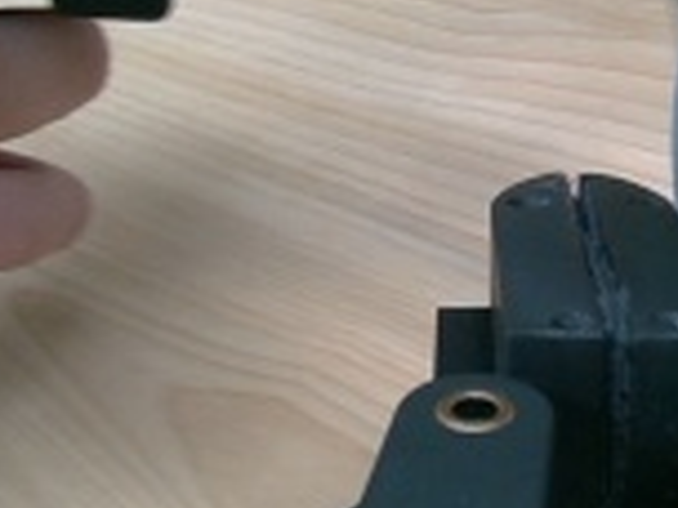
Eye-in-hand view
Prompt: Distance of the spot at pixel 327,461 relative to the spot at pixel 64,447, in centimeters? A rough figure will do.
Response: 5 cm

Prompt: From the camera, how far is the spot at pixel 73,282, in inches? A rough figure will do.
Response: 9 in

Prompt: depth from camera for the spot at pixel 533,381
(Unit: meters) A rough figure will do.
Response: 0.08 m

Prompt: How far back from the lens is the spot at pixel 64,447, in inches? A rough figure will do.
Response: 8 in

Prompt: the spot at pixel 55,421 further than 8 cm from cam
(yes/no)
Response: Yes

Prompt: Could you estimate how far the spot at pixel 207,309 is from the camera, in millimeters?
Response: 208 mm

